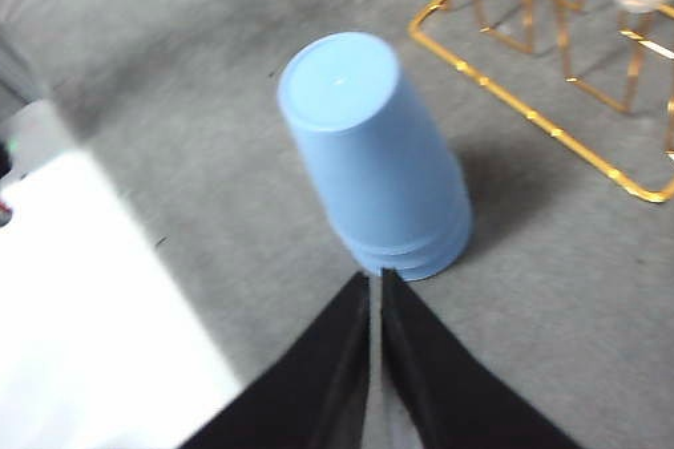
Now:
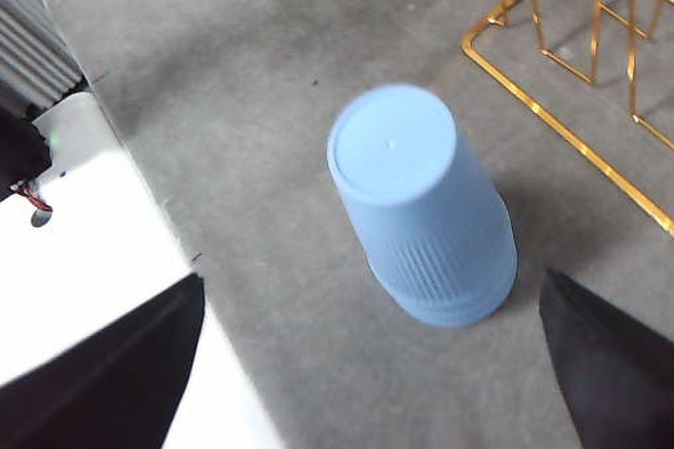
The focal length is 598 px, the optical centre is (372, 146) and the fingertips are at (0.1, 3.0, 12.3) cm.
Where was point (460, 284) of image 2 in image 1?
[415, 226]
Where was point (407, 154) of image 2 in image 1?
[353, 87]
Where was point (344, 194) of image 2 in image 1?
[297, 128]
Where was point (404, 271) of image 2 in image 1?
[360, 211]
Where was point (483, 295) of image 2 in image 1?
[439, 241]
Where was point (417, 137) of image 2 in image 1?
[363, 73]
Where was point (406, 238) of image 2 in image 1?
[357, 170]
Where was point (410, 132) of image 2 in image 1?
[355, 69]
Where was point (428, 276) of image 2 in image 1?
[383, 215]
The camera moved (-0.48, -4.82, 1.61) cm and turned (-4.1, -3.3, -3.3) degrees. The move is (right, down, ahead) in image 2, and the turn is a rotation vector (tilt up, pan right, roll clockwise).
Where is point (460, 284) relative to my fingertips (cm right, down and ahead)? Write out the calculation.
In image 1: (415, 226)
Lens distortion: small
Corrected for the turn = (415, 226) rotated by (4.1, 3.3, 3.3) degrees = (446, 186)
Disparity in y = 186 - 284 = -98 px
Pixels from centre = 186 - 146 = 40 px
Depth = (focal length · move down - pixels from centre · move ahead) / disparity = (598 · (-4.82) - 40 · 1.61) / (-98) = (-2882.36 - 64.4) / (-98) = -2946.76 / (-98) = 30.1 cm
Right of the camera = (x - centre x) · depth / focal length = (460 - 372) · 30.1 / 598 = 4.4 cm
Down from the camera = (y - centre y) · depth / focal length = (284 - 146) · 30.1 / 598 = 6.9 cm
From the fingertips = (right, down, depth) - fingertips = (4.4, 6.9, 30.1) - (0.1, 3.0, 12.3) = (4.3, 3.9, 17.8) cm
Between the fingers? no
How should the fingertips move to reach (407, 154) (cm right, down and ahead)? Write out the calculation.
In image 1: (353, 87)
Lens distortion: small
Corrected for the turn = (353, 87) rotated by (4.1, 3.3, 3.3) degrees = (392, 43)
Disparity in y = 43 - 154 = -111 px
Pixels from centre = 43 - 146 = -103 px
Depth = (focal length · move down - pixels from centre · move ahead) / disparity = (598 · (-4.82) - (-103) · 1.61) / (-111) = (-2882.36 - (-165.83)) / (-111) = -2716.53 / (-111) = 24.5 cm
Right of the camera = (x - centre x) · depth / focal length = (407 - 372) · 24.5 / 598 = 1.4 cm
Down from the camera = (y - centre y) · depth / focal length = (154 - 146) · 24.5 / 598 = 0.3 cm
From the fingertips = (right, down, depth) - fingertips = (1.4, 0.3, 24.5) - (0.1, 3.0, 12.3) = (1.3, -2.7, 12.2) cm
Between the fingers? no
